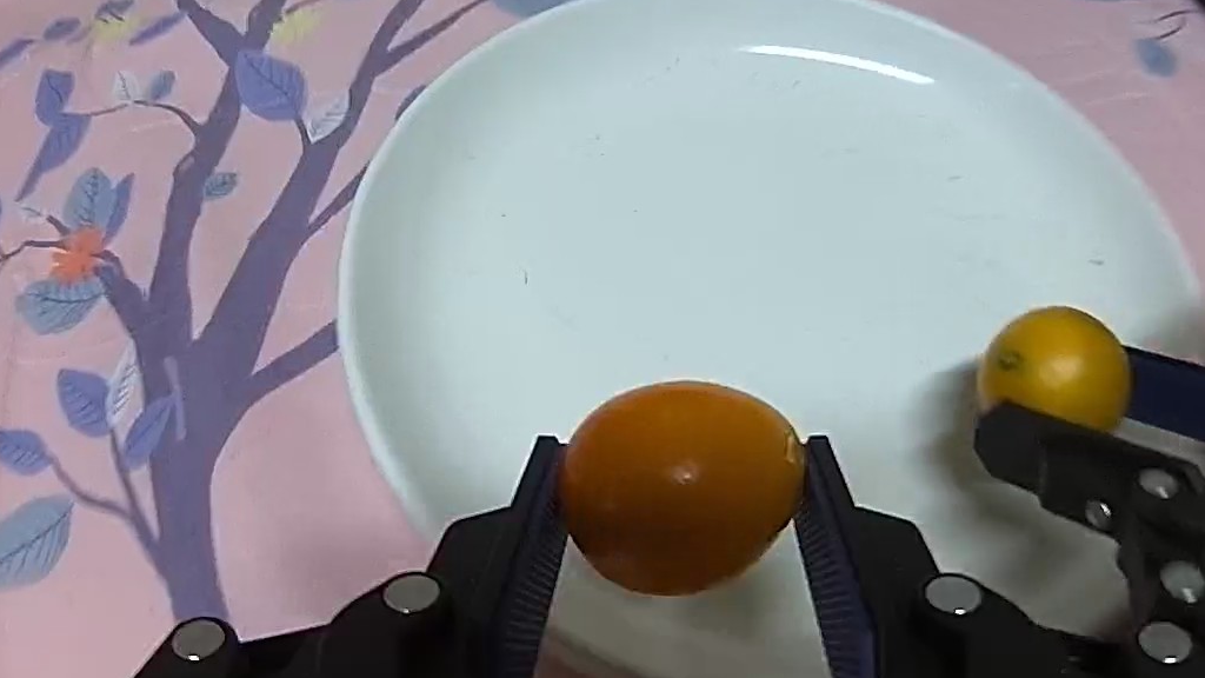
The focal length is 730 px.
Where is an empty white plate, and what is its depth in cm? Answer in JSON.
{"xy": [750, 213], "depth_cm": 23.2}
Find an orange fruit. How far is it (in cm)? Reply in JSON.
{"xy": [679, 486], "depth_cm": 10.4}
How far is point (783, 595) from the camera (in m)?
0.156
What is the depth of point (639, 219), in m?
0.226
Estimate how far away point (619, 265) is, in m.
0.216
